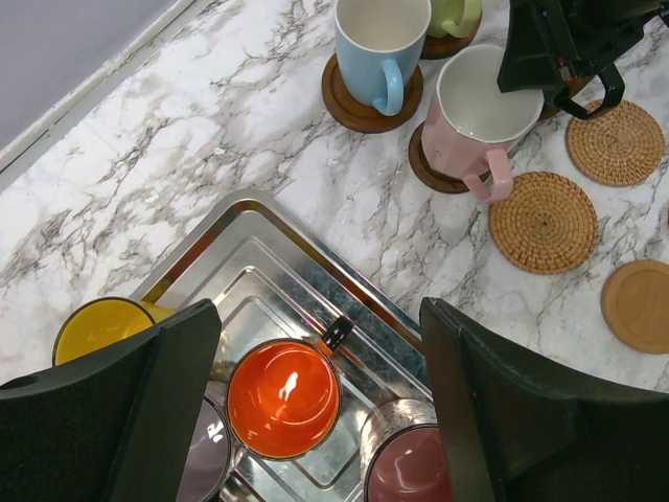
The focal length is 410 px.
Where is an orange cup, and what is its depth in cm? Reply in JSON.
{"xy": [282, 397], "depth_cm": 34.9}
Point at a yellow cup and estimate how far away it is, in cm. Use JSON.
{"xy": [99, 329], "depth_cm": 34.9}
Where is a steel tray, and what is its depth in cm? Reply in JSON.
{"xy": [261, 214], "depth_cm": 42.3}
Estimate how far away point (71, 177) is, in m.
0.442
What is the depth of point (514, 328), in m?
0.395
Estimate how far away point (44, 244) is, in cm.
42.7
